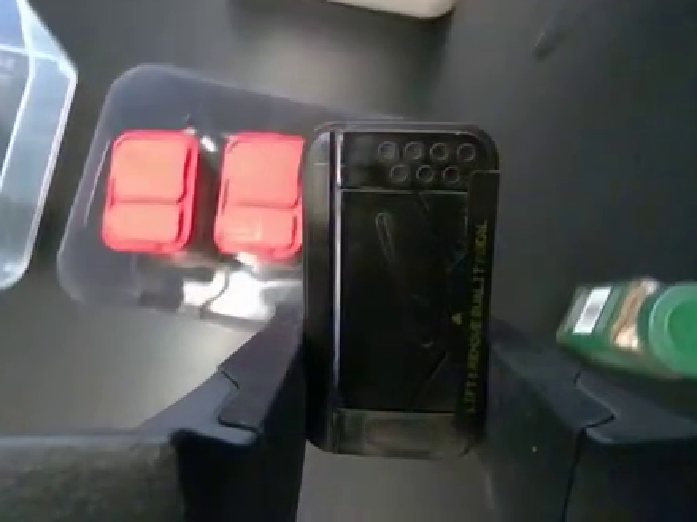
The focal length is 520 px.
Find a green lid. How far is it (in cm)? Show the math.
Pixel: (688, 330)
Opposite edges: (689, 283), (689, 376)
Apparent size = 376 - 283 = 93 px
True size ≈ 4.6 cm
Distance = focal length × true size / apparent size = 520 × 4.6 / 93 = 25.7 cm
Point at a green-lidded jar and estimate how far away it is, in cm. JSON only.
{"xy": [646, 326], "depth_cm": 25.6}
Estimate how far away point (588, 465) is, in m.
0.057
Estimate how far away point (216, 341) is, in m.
0.353
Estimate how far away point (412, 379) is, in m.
0.085
